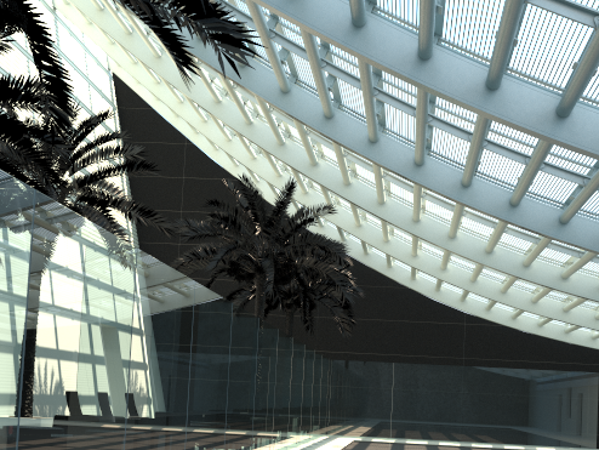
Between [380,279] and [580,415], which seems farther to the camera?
[380,279]

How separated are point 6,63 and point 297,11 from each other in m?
16.2

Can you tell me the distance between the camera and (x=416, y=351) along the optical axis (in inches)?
1485

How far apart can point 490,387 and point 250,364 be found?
19.7 m

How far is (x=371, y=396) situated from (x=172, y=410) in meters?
24.8

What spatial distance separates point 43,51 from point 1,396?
4309 millimetres

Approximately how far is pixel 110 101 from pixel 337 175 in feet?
51.7

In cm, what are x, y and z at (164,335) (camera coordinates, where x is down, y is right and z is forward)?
(122, -149, 1162)

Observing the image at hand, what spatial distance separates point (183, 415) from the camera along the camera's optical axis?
12.7 m

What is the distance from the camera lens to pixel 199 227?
26.3 m

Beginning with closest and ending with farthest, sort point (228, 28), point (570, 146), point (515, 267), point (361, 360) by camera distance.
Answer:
1. point (228, 28)
2. point (570, 146)
3. point (515, 267)
4. point (361, 360)

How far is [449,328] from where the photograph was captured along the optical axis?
3772 centimetres

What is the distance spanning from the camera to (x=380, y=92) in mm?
17028

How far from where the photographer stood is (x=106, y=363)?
31.0ft

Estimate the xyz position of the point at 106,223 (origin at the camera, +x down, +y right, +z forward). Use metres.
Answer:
(0.00, -3.52, 19.51)

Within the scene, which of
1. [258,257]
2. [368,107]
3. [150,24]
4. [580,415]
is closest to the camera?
[150,24]

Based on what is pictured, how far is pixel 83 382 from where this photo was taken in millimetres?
8784

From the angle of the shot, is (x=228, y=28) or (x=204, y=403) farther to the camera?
(x=204, y=403)

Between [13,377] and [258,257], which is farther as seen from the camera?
[258,257]

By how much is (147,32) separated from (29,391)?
19.0 m

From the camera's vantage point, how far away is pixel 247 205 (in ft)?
91.0

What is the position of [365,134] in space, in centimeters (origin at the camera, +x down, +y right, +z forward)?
(-168, 124, 1994)

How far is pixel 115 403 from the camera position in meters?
9.77
